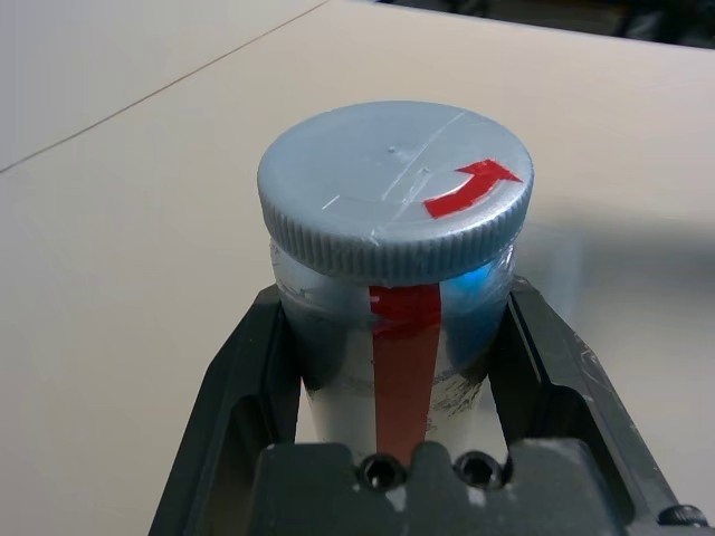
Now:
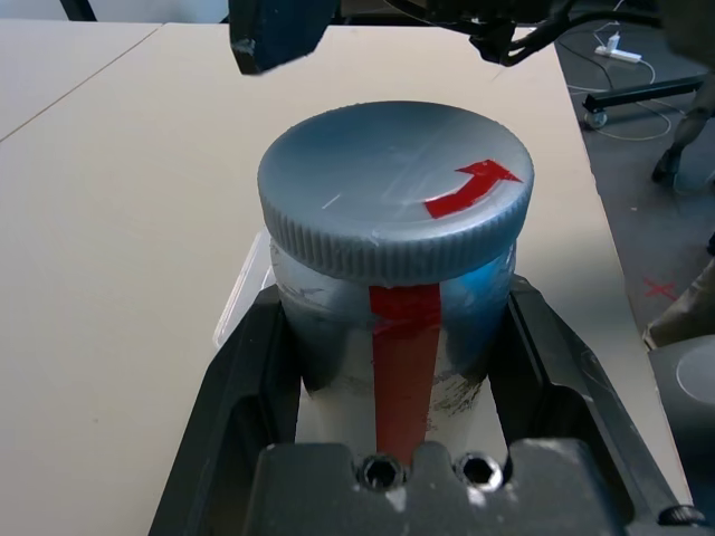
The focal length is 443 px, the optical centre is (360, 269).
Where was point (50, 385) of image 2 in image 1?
[220, 299]
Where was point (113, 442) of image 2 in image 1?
hidden
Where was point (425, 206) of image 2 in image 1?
moved
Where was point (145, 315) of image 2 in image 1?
hidden
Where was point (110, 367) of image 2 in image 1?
hidden
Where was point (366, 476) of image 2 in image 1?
on the gripper
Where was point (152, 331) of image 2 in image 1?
hidden
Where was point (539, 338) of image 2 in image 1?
on the gripper
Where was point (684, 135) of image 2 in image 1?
out of view
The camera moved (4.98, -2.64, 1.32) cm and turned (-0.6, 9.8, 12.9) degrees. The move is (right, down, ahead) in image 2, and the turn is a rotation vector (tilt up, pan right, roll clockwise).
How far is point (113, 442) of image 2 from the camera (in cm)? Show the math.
In image 1: hidden, so can't triangulate
Depth by eye ≈ 23.2 cm
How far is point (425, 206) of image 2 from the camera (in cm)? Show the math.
In image 1: it moved, so can't triangulate
Depth by eye ≈ 7.4 cm
